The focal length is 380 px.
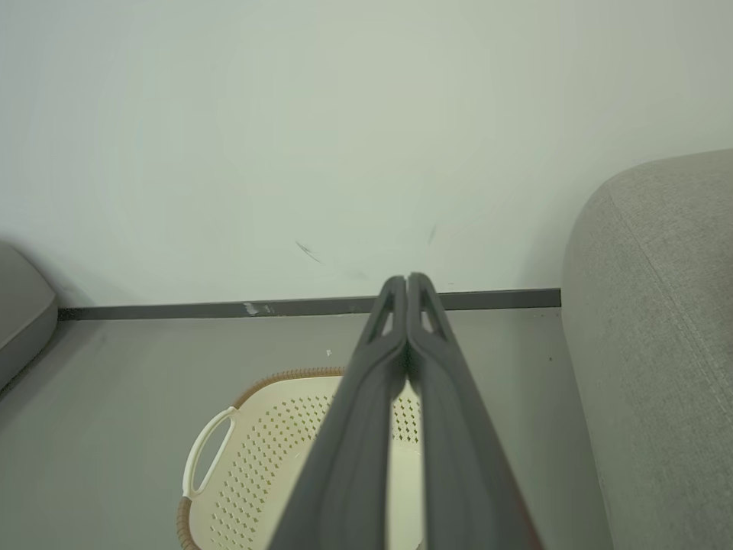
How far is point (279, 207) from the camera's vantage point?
693mm

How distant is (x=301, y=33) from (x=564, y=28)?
0.33 meters

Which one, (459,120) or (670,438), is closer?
(670,438)

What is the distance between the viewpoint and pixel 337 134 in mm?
574

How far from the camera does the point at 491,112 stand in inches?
19.62

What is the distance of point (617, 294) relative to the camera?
31.2cm

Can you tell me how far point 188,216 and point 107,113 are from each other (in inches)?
8.35

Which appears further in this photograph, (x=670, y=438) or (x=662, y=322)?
(x=662, y=322)

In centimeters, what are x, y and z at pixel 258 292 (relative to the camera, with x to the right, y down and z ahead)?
(-23.5, 3.8, 85.9)

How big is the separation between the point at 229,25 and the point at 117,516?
29.09 inches

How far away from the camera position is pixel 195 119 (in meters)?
0.62

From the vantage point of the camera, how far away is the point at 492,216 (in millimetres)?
598

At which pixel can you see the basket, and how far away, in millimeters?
(264,449), 547 millimeters

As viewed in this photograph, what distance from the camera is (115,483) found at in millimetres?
642

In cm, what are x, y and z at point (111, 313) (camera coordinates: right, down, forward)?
(-68.1, 10.3, 105.0)

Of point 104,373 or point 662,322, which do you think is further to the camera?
point 104,373

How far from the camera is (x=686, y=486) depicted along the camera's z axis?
0.20 m

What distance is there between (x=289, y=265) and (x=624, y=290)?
1.989 feet
